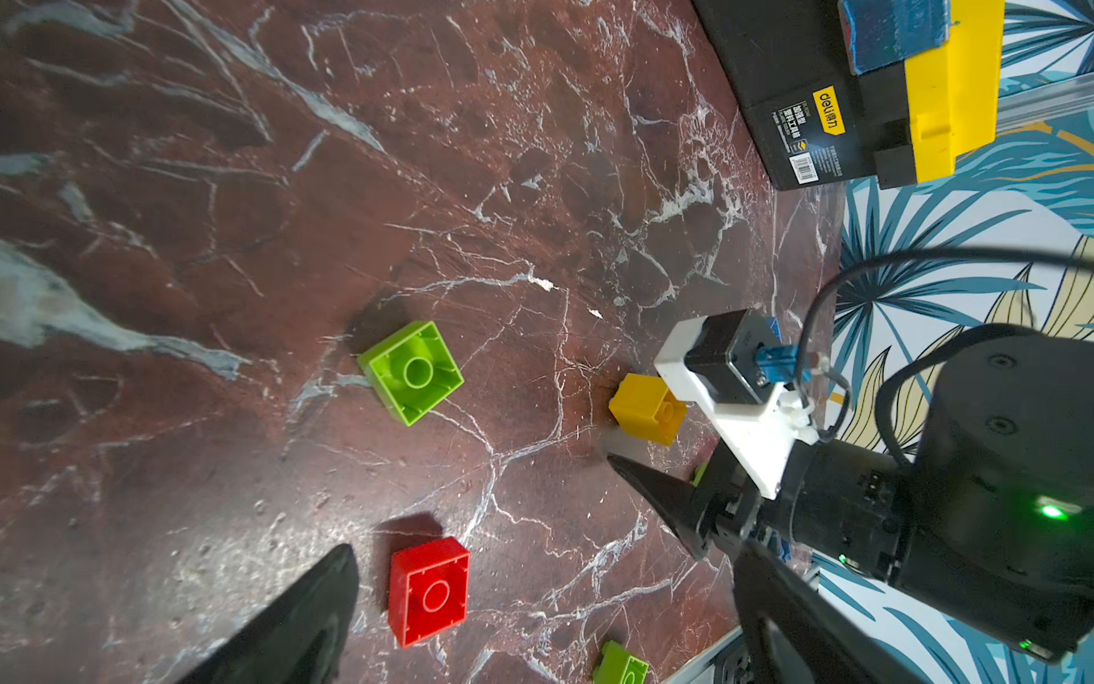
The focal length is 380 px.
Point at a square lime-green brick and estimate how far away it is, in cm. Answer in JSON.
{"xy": [412, 369], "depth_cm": 17.3}
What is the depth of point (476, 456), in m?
0.216
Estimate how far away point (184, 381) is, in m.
0.135
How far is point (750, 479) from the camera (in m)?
0.213
